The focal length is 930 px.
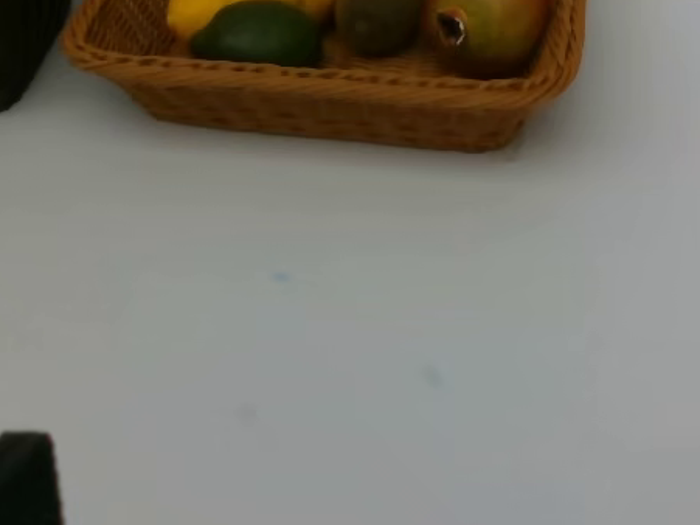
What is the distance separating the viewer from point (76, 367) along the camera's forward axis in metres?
0.474

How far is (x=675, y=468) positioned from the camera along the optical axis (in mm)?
410

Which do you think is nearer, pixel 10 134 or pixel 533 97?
pixel 533 97

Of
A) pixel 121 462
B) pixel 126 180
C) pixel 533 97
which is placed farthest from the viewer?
pixel 126 180

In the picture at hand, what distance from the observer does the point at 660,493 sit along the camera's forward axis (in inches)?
15.86

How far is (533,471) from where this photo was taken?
41.4cm

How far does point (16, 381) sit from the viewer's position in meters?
0.471

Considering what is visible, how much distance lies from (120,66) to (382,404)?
0.804 ft

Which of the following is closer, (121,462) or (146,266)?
(121,462)

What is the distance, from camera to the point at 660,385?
438 mm

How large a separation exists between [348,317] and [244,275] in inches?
2.57

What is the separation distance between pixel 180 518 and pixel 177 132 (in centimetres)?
26.4

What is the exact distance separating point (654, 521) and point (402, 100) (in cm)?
24.2

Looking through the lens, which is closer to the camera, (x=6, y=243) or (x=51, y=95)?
(x=6, y=243)

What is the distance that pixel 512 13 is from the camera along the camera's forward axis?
0.545m

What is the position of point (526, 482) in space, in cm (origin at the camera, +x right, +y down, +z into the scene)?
(7.7, 9.5, 41.1)

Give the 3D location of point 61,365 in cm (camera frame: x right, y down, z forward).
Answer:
(-14.5, 5.2, 47.6)

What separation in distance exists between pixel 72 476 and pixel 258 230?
167 mm

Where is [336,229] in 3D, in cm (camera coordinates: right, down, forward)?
(-0.8, -1.9, 52.3)

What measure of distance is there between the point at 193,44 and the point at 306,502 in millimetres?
304

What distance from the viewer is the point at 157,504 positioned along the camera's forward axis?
41.9 cm

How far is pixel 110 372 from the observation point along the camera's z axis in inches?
18.51

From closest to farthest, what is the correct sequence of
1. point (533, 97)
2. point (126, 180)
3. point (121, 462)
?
point (121, 462) → point (533, 97) → point (126, 180)
